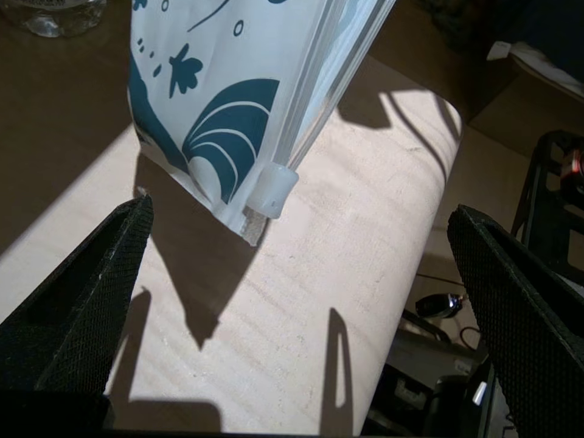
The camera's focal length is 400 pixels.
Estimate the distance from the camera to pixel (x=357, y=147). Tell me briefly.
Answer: Approximately 29.0 centimetres.
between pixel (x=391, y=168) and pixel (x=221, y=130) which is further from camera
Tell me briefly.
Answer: pixel (x=391, y=168)
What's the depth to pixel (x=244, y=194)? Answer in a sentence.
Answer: It's about 12.6 centimetres away.
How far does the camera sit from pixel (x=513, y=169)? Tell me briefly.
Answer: Roughly 153.7 centimetres.
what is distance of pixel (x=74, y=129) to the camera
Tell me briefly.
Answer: Close to 22.8 centimetres.
